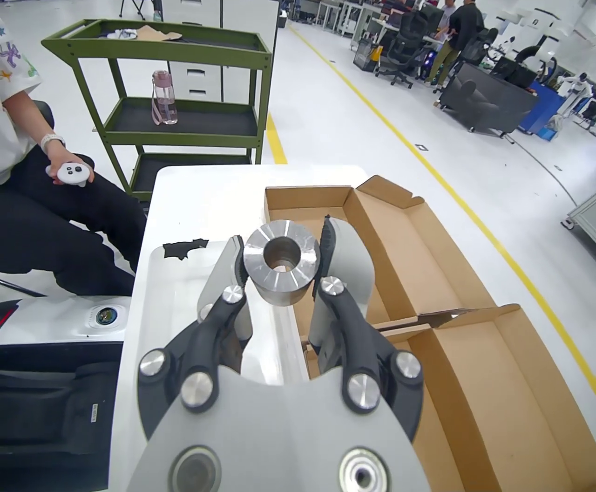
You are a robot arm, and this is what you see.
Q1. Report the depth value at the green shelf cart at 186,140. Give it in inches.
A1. 35.6 in

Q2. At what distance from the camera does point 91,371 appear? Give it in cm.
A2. 55.5 cm

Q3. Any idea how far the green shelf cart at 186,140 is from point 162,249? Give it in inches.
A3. 29.1 in

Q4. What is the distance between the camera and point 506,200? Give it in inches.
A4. 67.5 in

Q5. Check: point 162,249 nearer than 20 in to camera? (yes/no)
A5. yes

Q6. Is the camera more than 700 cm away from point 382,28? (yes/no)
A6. no

